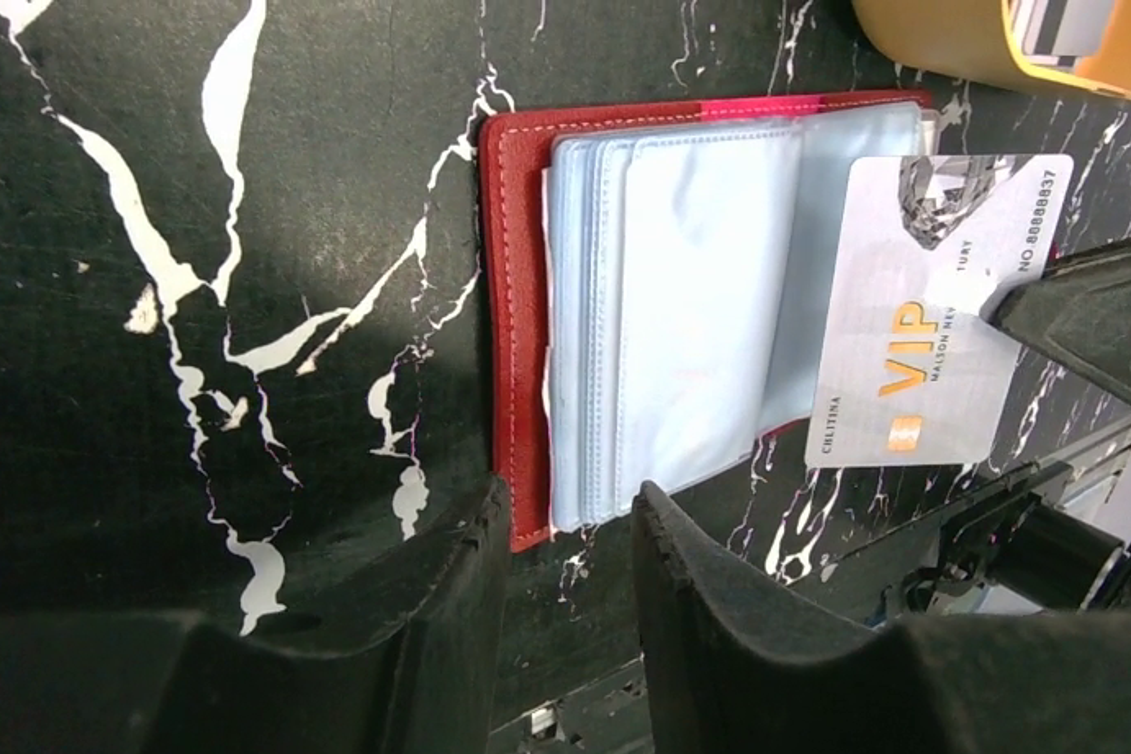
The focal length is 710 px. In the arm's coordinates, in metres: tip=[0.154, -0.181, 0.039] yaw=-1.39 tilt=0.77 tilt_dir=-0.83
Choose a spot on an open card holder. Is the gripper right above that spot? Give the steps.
Open card holder: at (683, 311)
Spot straight below the gripper: (512, 444)
Error right in the picture ≈ 0.044 m
Error up in the picture ≈ 0.024 m
Picture right, in the arm's axes = (cos(yaw), sin(yaw)) = (cos(-1.39), sin(-1.39)) = (0.180, -0.984)
Picture up, in the arm's axes = (-sin(yaw), cos(yaw)) = (0.984, 0.180)
Move = error right × picture right + error up × picture up = 0.044 × (0.180, -0.984) + 0.024 × (0.984, 0.180) = (0.032, -0.039) m
Goal = tip + move = (0.154, -0.181) + (0.032, -0.039) = (0.186, -0.220) m
Distance to move = √(0.032² + (-0.039)²) = 0.050 m
Lined up (within 0.02 m)? 0.050 ≥ 0.02, so no
